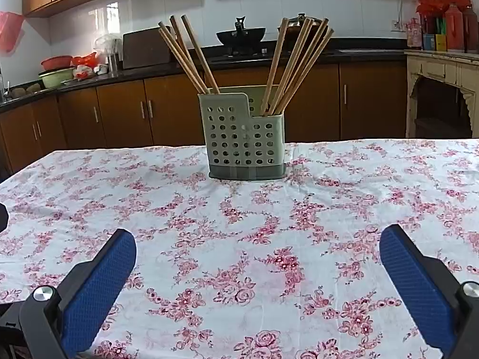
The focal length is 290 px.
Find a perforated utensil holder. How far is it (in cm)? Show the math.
Position in the image: (244, 144)
Endpoints: (204, 136), (284, 130)
Span in the image = sqrt((284 - 204)^2 + (136 - 130)^2) = 80 px
Actual span: about 12.9 cm
Depth = focal length * actual span / span in the image = 290 * 12.9 / 80 = 46.8 cm
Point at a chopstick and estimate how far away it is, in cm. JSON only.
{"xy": [265, 101], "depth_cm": 43.4}
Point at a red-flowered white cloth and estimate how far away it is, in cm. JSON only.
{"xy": [260, 309], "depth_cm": 23.0}
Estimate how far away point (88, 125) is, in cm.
179.7
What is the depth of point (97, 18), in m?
2.122
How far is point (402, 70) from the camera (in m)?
1.510
